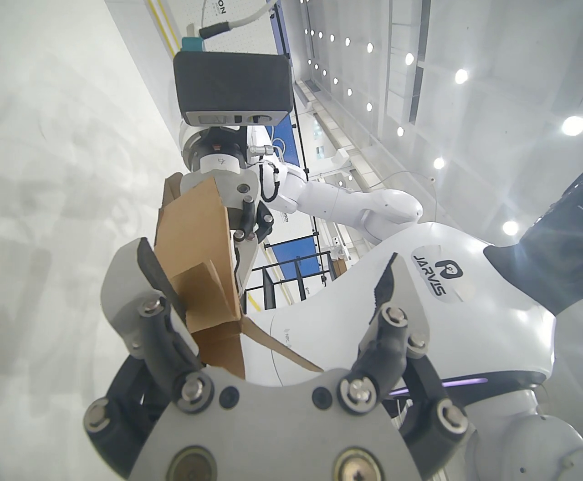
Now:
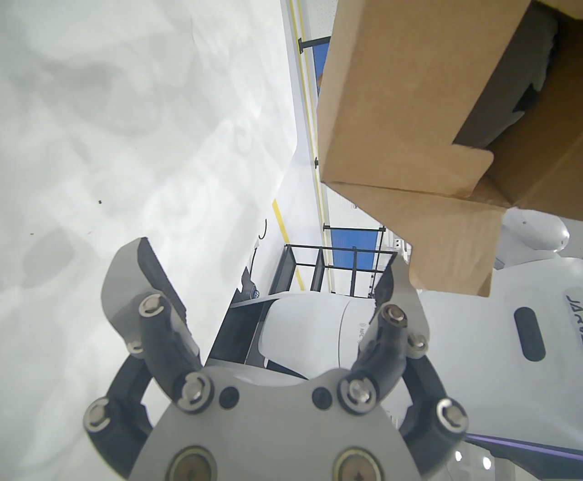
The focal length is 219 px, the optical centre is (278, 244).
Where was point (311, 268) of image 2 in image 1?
[261, 289]
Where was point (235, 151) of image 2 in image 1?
[119, 214]
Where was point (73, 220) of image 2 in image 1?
out of view
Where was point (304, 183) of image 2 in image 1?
hidden
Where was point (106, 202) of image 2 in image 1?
out of view
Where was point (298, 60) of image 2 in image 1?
hidden
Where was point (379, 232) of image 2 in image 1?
[314, 236]
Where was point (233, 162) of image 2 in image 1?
[119, 224]
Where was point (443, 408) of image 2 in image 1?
on the gripper
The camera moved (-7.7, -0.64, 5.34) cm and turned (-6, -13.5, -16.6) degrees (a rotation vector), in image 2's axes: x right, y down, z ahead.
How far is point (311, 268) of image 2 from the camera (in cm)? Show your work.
In image 1: (261, 289)
Lens distortion: small
Corrected for the turn = (261, 289) rotated by (6, 13.5, 16.6) degrees = (303, 267)
Disparity in x = 303 - 311 = -8 px, too small to triangulate
Estimated depth: about 323.6 cm
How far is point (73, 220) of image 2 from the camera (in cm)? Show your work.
In image 1: out of view, so can't triangulate
Estimated depth: about 13.7 cm
